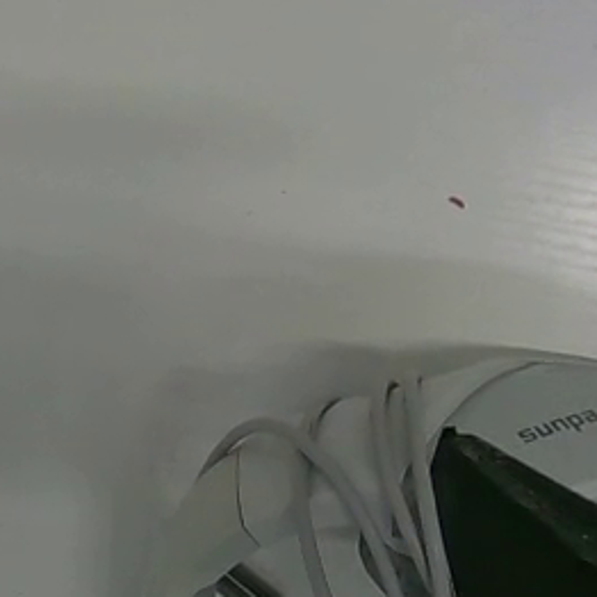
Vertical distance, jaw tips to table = 15.1 cm
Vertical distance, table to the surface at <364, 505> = 7.7 cm
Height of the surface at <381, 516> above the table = 7.6 cm
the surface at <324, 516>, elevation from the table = 7.5 cm
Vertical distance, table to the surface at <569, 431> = 6.7 cm
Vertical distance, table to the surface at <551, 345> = 0.0 cm
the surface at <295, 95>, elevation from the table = 0.0 cm
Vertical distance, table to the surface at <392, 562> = 7.5 cm
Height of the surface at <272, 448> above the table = 6.2 cm
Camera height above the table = 29.0 cm
